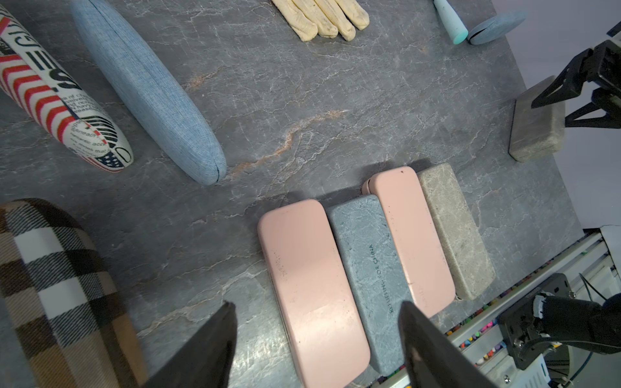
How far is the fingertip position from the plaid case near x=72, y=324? Approximately 6 inches.
